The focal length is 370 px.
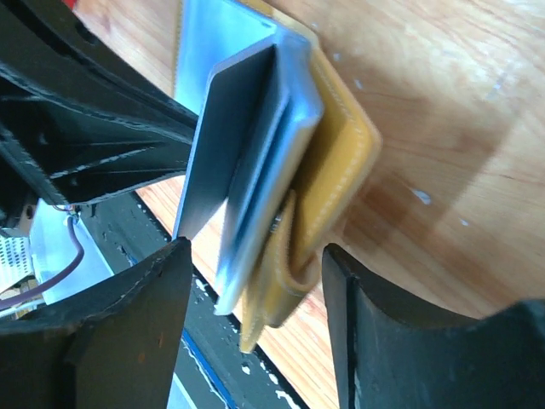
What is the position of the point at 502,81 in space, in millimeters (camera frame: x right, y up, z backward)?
(64, 34, -100)

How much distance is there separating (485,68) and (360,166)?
50 millimetres

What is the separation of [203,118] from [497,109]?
0.085 metres

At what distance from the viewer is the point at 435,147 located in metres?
0.118

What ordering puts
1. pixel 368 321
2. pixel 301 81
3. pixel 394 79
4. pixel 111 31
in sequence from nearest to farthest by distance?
pixel 368 321 < pixel 301 81 < pixel 394 79 < pixel 111 31

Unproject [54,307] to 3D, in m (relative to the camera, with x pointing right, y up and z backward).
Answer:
(-0.048, -0.023, -0.080)

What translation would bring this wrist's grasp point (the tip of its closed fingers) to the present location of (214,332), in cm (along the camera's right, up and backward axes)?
(-3.5, -7.4, -10.9)

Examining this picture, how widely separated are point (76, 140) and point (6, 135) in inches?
1.18

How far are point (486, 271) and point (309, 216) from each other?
6.0cm

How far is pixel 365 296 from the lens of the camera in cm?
8.6

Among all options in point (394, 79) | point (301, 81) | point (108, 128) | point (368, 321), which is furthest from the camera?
point (108, 128)

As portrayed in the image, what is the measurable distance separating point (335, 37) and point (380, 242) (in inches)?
3.11

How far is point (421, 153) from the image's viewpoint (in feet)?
0.399

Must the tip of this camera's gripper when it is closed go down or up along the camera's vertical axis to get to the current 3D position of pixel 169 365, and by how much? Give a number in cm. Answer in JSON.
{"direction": "down", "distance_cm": 3.4}

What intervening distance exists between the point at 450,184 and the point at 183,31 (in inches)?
6.16

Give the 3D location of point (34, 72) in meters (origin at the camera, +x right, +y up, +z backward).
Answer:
(-0.073, 0.040, -0.111)

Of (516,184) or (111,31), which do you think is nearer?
(516,184)

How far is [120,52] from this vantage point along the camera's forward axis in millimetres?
272

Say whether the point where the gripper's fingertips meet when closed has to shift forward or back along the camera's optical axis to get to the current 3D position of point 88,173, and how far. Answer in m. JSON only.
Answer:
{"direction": "forward", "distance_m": 0.019}

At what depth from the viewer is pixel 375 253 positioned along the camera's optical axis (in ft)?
0.473

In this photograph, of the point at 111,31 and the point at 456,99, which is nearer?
the point at 456,99

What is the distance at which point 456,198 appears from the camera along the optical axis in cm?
11.7

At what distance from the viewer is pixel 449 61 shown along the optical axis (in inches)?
4.30

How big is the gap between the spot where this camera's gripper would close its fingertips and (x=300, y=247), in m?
0.044

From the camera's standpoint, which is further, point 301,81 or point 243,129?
point 243,129

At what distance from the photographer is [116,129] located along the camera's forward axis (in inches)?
5.79

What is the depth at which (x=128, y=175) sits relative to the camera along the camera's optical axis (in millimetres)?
173
